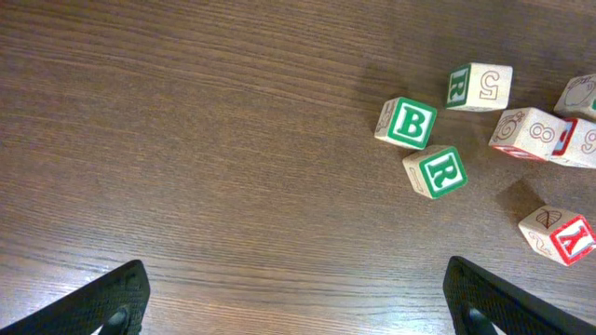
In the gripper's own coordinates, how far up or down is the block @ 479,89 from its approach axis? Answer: Up: 2.9 cm.
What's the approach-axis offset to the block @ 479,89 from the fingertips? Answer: 14.4 cm.
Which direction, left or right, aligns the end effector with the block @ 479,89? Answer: Right.
